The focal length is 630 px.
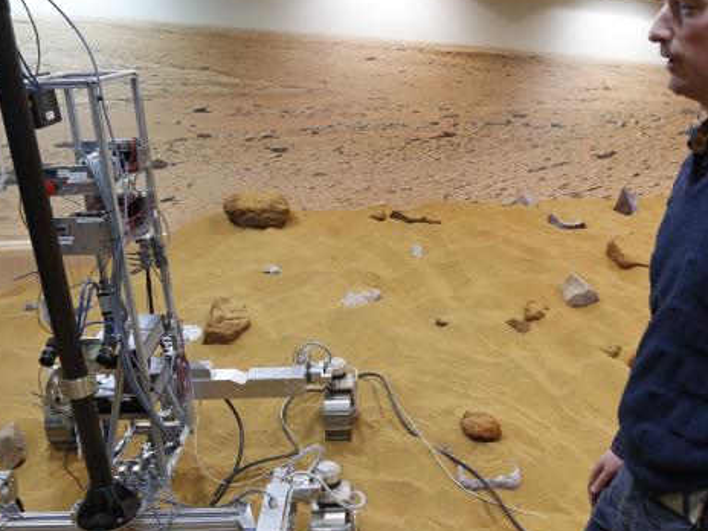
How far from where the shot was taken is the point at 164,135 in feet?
18.5

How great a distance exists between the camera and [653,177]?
8.13 m

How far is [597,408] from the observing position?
370cm

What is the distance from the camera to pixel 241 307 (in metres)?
4.38

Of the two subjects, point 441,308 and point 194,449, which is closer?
point 194,449

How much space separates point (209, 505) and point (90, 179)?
5.10 feet

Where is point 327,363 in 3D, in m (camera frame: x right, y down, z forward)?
(-0.13, 0.52, 3.23)

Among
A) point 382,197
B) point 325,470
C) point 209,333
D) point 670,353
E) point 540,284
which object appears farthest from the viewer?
point 382,197

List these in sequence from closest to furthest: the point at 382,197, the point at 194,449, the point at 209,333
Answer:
the point at 194,449 < the point at 209,333 < the point at 382,197

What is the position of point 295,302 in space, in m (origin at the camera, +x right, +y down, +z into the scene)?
(-0.42, 0.29, 4.57)

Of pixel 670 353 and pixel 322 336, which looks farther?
pixel 322 336

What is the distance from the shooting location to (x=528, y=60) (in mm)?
7100

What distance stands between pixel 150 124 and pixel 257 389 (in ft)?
10.8

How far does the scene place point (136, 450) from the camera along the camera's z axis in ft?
10.4

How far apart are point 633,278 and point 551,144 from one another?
2.36 m

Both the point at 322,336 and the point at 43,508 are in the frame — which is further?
the point at 322,336

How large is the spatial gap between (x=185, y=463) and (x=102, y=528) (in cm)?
100

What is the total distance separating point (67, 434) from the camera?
3054 millimetres

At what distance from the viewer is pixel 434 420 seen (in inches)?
135

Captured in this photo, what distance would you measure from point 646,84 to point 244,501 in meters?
7.45

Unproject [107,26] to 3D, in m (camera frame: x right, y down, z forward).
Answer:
(-1.97, -1.89, 5.32)

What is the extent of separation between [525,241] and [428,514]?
378 cm

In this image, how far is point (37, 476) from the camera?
3.01 metres
